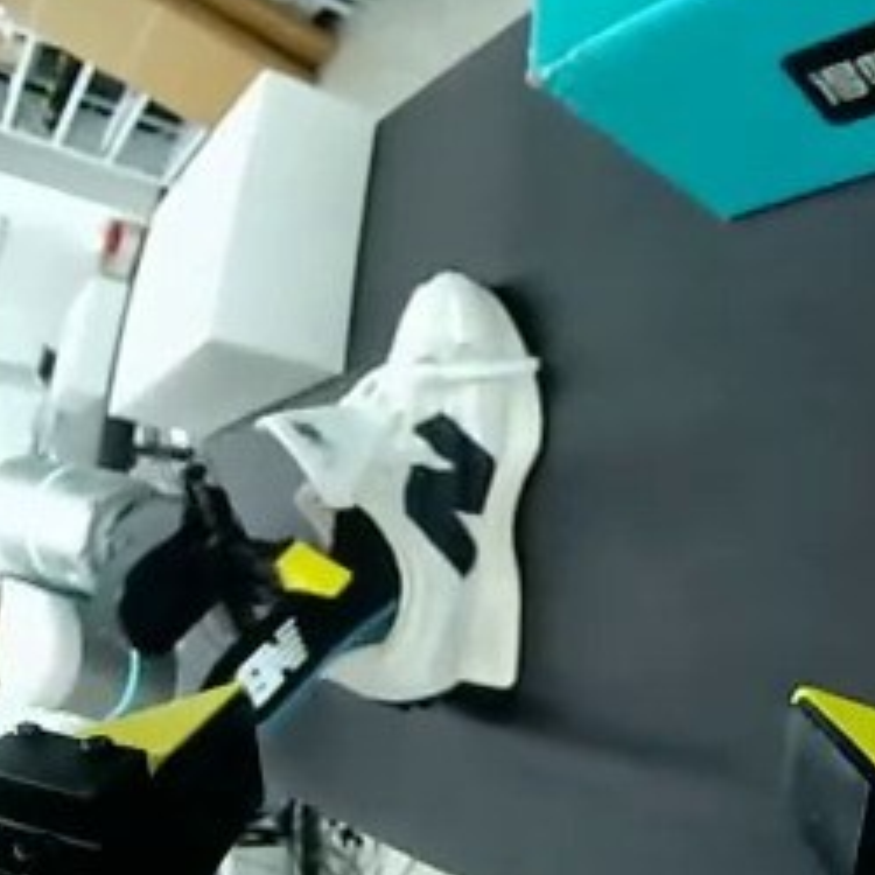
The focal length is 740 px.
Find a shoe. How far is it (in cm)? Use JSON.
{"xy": [432, 446], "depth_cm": 44.8}
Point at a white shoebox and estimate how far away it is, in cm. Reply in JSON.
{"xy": [236, 323], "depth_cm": 60.6}
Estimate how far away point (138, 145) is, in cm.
439.9
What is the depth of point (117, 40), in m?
2.782
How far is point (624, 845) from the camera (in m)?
0.366
